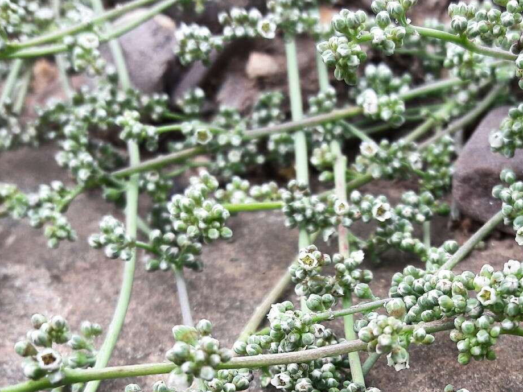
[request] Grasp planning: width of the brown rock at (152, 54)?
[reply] 13 mm
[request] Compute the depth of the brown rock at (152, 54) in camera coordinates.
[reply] 194 mm
